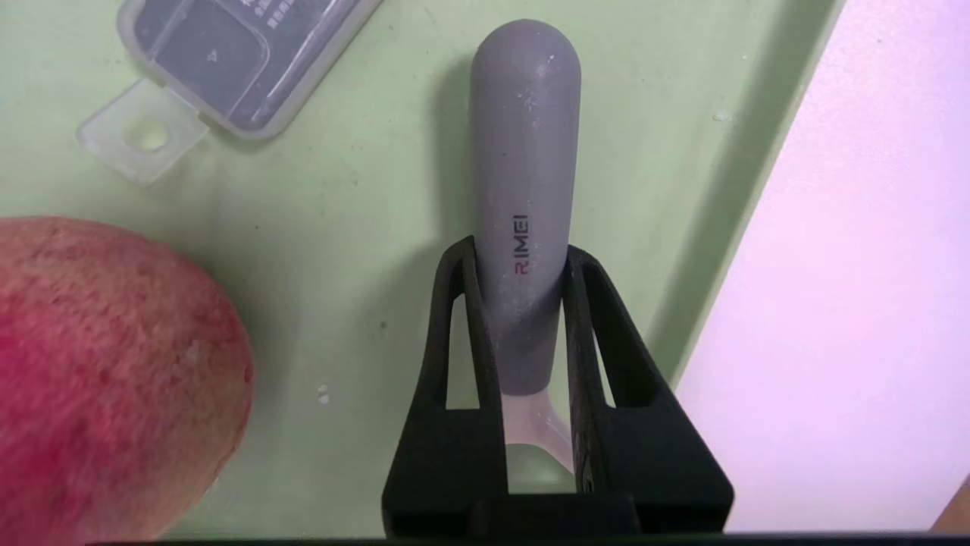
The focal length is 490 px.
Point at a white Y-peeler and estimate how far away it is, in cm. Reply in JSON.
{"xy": [524, 152], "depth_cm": 11.6}
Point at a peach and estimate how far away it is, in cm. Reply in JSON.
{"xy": [105, 378], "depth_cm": 8.3}
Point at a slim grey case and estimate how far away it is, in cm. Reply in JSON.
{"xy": [235, 52], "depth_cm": 10.7}
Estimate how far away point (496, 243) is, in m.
0.129
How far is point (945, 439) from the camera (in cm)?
17.4
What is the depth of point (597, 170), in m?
0.131
